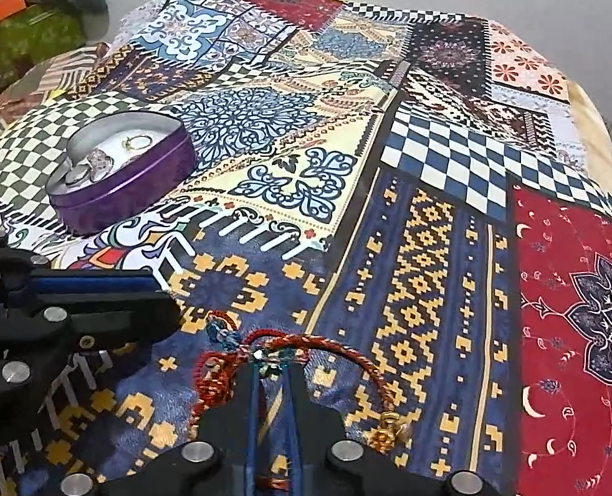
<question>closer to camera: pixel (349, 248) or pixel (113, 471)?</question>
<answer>Pixel (113, 471) is nearer.</answer>
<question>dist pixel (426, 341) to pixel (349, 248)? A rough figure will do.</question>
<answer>Roughly 53 mm in a straight line.</answer>
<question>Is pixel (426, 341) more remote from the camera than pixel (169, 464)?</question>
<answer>yes</answer>
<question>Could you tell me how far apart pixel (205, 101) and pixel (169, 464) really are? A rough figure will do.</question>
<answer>I get 292 mm.</answer>
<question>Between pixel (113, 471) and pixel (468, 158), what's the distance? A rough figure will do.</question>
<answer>Somewhere around 245 mm.</answer>
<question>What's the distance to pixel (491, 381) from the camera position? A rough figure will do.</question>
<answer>129 mm.</answer>
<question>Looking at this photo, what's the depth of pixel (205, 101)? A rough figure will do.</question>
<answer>Roughly 298 mm from the viewpoint.</answer>
